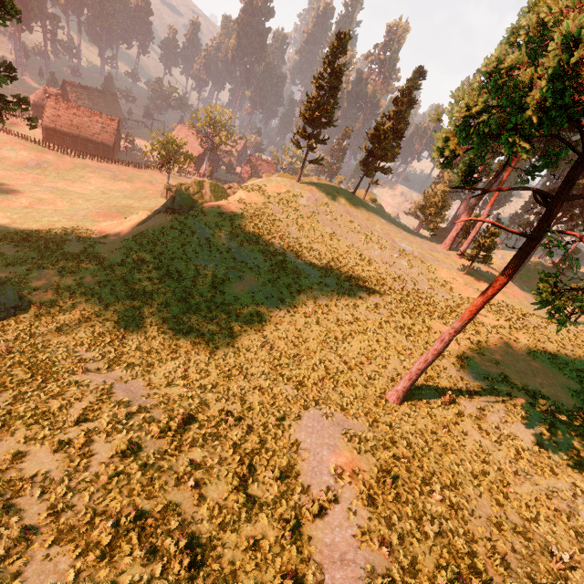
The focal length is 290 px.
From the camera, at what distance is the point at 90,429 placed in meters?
11.2

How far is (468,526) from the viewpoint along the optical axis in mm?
10211

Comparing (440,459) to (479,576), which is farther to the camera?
(440,459)

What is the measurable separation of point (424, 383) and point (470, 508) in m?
6.98

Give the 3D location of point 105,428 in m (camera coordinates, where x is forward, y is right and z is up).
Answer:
(11.23, -7.18, -5.25)

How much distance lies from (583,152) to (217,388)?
1705 cm

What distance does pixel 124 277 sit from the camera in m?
23.0

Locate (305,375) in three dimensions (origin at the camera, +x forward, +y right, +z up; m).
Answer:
(16.89, 0.77, -4.83)

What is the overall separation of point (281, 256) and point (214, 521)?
21.7 meters

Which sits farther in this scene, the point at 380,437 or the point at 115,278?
the point at 115,278

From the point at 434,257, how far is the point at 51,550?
4123cm

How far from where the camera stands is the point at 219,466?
10.8m

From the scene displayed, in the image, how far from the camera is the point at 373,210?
44094 mm

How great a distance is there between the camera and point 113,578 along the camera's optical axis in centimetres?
693

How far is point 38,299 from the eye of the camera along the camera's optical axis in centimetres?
2019

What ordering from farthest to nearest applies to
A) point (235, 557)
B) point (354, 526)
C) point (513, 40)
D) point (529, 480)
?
point (529, 480)
point (513, 40)
point (354, 526)
point (235, 557)

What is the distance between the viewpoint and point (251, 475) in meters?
10.6

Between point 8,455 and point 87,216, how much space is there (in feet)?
108

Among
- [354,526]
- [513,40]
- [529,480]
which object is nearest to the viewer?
[354,526]

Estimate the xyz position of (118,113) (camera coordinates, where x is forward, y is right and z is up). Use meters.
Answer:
(79.75, -47.48, 48.72)

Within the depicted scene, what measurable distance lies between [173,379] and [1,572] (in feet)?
29.4

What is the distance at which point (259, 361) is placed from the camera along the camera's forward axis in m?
17.5

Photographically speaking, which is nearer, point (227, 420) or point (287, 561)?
point (287, 561)
